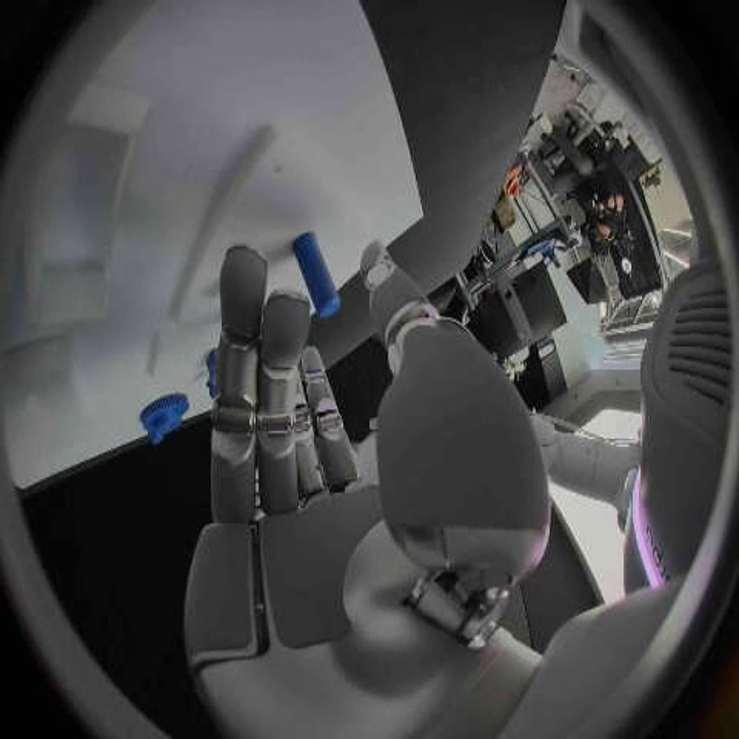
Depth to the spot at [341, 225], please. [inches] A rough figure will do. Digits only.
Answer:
5
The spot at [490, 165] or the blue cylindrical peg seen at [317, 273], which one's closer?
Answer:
blue cylindrical peg seen at [317, 273]
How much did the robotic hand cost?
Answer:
The photo can't show that.
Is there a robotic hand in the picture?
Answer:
Yes, a grey robotic hand is in view.
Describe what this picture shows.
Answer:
A grey robotic hand is held near a pale surface with a few blue objects, and a cluttered room with equipment is visible in the background.
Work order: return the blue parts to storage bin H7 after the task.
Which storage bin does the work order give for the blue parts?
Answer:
Bin H7
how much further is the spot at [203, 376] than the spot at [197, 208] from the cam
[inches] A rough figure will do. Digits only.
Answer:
5
